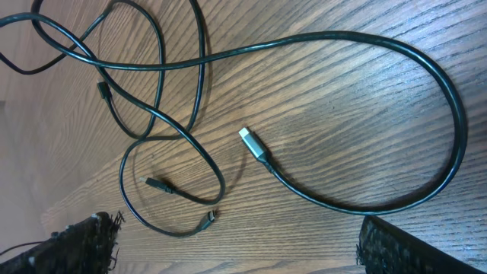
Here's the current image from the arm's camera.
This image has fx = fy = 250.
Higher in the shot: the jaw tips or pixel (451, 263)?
the jaw tips
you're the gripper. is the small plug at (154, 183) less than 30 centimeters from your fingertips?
yes
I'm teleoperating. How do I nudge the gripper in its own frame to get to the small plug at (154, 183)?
left 10.4 centimeters / down 10.1 centimeters / forward 17.0 centimeters
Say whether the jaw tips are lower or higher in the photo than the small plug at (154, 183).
lower
